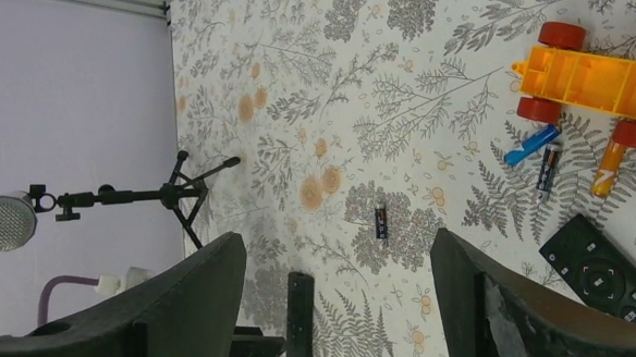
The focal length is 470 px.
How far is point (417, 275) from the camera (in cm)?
42.2
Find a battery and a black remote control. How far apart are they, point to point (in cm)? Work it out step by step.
Battery: pixel (552, 149), depth ≈ 31.7 cm
Black remote control: pixel (300, 323), depth ≈ 54.7 cm
Offset across the image ≈ 26.7 cm
Depth offset = 54.7 − 31.7 = 23.0 cm
Total distance = √(offset across the image² + depth offset²) = √(26.7² + 23.0²) = 35.2 cm
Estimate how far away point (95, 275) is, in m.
0.820
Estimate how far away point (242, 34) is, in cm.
64.5
